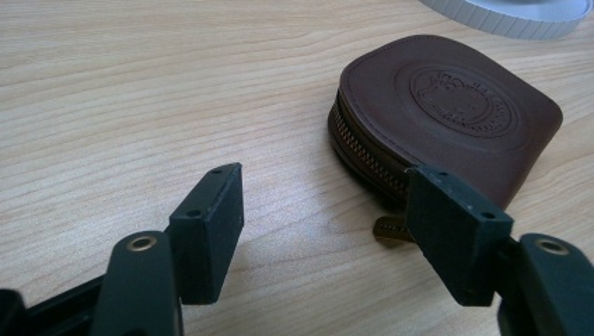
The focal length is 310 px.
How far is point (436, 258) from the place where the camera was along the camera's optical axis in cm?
8.2

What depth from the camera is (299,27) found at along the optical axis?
0.671 feet

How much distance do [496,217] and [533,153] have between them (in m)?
0.083

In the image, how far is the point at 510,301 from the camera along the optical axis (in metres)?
0.062

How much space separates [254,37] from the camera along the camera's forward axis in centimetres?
19.2

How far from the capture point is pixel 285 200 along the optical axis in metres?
0.130

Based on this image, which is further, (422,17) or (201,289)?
(422,17)

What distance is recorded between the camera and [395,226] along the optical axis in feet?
0.393

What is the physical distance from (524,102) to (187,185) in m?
0.159

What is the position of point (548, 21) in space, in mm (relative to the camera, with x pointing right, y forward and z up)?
(189, 228, 111)

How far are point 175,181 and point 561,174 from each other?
7.60 inches

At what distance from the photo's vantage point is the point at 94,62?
0.529 ft

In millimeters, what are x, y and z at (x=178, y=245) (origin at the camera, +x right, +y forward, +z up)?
(-26, 67, -17)

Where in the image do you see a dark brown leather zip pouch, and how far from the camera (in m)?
(450,114), 0.127 m

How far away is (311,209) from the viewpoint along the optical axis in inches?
5.08

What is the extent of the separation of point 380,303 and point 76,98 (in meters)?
0.164

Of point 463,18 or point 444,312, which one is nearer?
point 444,312
